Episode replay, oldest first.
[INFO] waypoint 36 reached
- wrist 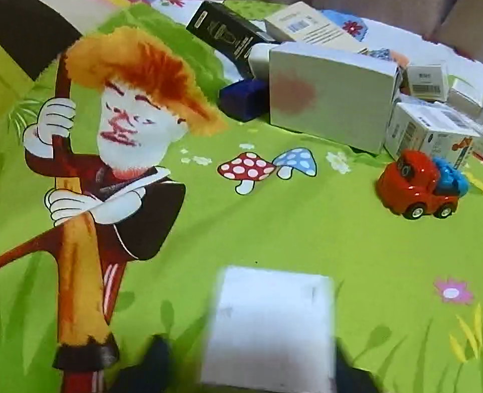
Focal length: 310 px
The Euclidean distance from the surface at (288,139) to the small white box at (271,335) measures 16.7 centimetres.
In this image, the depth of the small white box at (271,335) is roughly 8.6 centimetres.
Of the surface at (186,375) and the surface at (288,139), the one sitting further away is the surface at (288,139).
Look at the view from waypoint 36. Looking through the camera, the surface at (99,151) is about 17.0 centimetres away.
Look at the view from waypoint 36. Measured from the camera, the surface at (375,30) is 33.0 centimetres away.
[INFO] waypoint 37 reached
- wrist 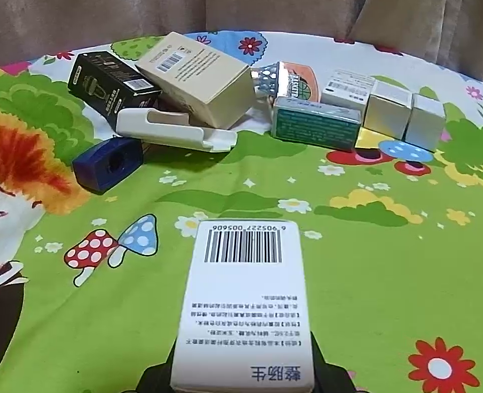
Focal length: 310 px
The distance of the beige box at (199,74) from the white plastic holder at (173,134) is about 6.7 centimetres.
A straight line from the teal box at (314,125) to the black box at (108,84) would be 17.4 centimetres long.
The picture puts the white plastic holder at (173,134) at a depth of 20.4 centimetres.
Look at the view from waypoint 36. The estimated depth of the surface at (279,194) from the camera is 17.8 centimetres.
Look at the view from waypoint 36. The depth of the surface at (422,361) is 10.6 centimetres.
